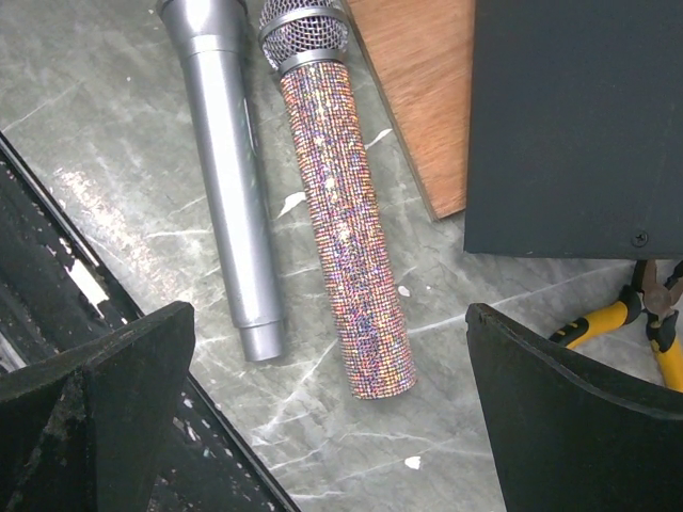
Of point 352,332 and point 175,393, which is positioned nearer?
point 175,393

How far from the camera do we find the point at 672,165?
16.0 centimetres

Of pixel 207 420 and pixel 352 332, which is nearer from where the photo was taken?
pixel 352 332

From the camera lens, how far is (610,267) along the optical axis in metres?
0.294

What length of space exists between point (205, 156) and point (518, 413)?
212 millimetres

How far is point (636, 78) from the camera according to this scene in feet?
0.572

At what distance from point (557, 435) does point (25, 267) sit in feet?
0.996

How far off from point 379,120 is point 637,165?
15.7 centimetres

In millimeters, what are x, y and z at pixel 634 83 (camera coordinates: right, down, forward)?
(112, -66, 175)

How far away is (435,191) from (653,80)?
0.127 metres

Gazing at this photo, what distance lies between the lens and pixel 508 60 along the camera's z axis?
23.7 centimetres

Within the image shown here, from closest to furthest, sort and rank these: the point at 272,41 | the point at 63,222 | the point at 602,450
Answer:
the point at 602,450 → the point at 272,41 → the point at 63,222

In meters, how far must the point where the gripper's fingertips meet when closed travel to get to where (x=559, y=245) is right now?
0.115

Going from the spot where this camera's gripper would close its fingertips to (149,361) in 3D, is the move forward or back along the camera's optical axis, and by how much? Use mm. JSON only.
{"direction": "back", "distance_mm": 33}

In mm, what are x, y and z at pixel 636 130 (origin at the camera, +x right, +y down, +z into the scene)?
(112, -48, 173)

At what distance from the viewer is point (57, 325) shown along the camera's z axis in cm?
27.9

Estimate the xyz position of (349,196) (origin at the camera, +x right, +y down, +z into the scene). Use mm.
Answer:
(4, -32, 250)

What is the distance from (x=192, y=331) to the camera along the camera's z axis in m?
0.147

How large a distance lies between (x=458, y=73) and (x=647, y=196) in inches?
5.87

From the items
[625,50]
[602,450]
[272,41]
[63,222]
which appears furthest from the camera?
[63,222]

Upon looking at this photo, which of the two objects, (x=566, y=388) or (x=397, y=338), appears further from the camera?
(x=397, y=338)

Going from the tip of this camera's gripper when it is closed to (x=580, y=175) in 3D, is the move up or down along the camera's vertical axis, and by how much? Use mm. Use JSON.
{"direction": "up", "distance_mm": 52}

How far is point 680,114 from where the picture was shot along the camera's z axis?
0.521ft

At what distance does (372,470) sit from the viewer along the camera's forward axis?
286mm

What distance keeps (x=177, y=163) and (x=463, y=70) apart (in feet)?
0.604

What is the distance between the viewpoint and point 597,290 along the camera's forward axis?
0.961ft

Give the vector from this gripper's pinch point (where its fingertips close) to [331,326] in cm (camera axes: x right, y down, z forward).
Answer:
(-0.2, 2.6, 13.8)
